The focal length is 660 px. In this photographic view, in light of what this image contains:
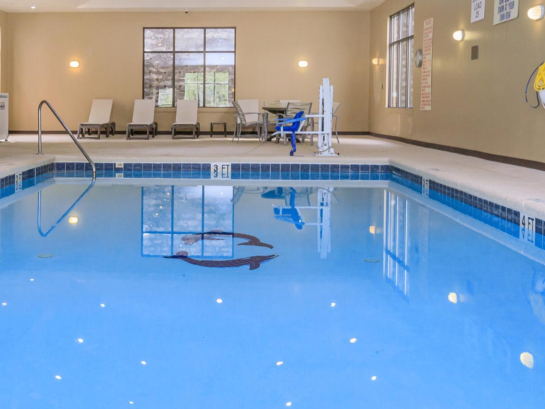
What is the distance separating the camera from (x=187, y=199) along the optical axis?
5.56 metres

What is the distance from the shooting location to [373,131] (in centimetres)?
1296

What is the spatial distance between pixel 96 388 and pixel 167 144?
28.2 feet

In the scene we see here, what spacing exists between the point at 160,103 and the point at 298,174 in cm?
658

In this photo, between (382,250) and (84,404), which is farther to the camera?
(382,250)

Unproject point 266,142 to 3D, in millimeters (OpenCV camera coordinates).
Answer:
(-108, -1038, 10962)

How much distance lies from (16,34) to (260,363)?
12301 millimetres

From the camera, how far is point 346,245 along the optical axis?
12.9 feet

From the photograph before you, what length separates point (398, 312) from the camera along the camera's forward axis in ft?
8.86

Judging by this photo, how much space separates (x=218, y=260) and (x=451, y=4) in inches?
251

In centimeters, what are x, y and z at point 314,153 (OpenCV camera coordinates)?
(53, -65, 839)

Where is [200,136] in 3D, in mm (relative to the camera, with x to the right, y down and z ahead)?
(-1434, -1340, 12835)

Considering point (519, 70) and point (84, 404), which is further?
point (519, 70)

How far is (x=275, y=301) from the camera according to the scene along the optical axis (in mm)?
2797

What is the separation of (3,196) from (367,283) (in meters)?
3.64

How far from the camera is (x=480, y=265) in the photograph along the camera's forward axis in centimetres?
354

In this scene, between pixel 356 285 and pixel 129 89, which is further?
pixel 129 89

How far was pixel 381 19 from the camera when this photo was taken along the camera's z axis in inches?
477

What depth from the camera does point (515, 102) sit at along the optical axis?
6.89 m

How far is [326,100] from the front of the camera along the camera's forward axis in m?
8.23

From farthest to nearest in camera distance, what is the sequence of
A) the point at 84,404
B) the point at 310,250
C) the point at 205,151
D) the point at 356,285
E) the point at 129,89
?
the point at 129,89
the point at 205,151
the point at 310,250
the point at 356,285
the point at 84,404

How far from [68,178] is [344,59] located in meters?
7.54

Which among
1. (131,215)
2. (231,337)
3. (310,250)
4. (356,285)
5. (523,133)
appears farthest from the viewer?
(523,133)
